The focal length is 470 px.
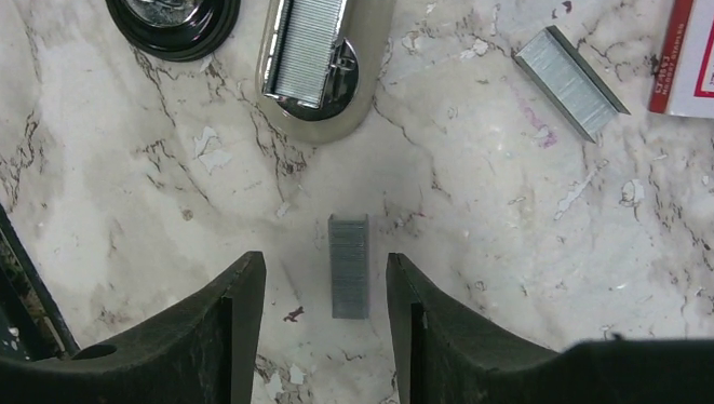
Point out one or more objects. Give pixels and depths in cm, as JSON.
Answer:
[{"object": "opened stapler", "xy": [309, 103], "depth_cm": 12.1}, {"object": "worktop", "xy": [153, 211], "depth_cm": 16.8}]

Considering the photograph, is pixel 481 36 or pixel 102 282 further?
pixel 102 282

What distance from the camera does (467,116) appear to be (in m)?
0.15

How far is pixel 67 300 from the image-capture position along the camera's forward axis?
182 millimetres

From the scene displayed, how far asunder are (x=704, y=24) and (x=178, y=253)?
7.01 inches

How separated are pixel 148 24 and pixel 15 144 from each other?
74mm

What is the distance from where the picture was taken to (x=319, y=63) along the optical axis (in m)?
0.12

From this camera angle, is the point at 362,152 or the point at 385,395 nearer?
the point at 362,152

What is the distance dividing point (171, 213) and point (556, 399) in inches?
6.06

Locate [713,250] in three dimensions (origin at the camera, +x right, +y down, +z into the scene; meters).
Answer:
(0.115, 0.016, 0.153)

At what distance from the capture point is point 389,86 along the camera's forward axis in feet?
0.49

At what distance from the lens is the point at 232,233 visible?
0.17m

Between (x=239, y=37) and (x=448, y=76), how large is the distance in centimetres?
6.7

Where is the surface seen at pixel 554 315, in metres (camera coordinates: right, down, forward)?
(0.069, 0.040, 0.165)

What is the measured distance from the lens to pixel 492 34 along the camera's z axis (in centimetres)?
14.1

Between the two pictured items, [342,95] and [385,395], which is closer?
[342,95]

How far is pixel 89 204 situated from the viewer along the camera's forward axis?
6.67 inches

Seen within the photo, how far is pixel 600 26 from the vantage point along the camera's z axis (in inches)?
5.44
